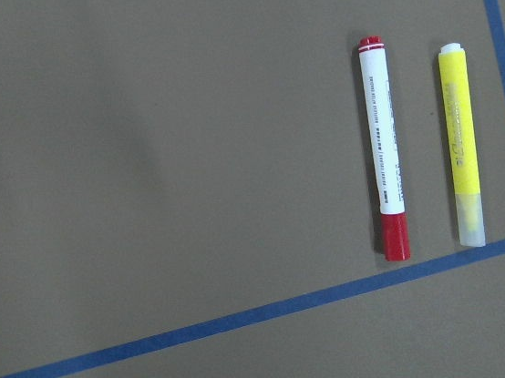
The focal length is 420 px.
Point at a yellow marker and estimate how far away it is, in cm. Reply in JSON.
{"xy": [452, 56], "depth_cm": 27.0}
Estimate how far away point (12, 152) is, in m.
0.259
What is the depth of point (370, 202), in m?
0.281
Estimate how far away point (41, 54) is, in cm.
25.8
